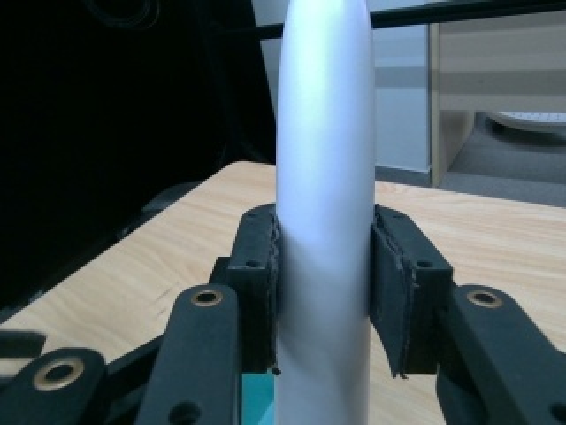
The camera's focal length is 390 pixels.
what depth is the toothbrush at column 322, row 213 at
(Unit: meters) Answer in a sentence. It's 0.09m away.
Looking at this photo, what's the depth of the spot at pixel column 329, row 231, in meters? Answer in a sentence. The camera is 0.09m from the spot at pixel column 329, row 231.
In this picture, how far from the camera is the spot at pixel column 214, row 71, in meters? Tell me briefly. 1.39m or so.
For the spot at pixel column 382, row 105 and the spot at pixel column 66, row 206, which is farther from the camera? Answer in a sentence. The spot at pixel column 382, row 105 is the more distant one.
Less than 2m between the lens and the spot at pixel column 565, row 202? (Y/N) Y
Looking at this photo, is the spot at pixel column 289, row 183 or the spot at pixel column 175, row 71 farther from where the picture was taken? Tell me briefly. The spot at pixel column 175, row 71, by depth.
